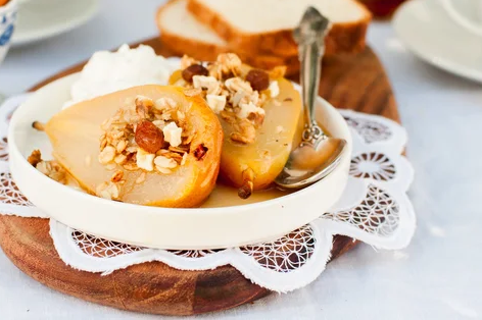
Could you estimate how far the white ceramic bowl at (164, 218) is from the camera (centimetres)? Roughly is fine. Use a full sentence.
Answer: Relative to the camera, the white ceramic bowl at (164, 218) sits at a depth of 49 cm.
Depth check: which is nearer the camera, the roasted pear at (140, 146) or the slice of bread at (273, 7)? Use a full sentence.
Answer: Checking the roasted pear at (140, 146) against the slice of bread at (273, 7), the one with less depth is the roasted pear.
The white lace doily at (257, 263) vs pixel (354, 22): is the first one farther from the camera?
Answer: No.
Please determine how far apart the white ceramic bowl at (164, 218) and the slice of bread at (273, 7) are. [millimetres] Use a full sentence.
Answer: The distance from the white ceramic bowl at (164, 218) to the slice of bread at (273, 7) is 300 mm.
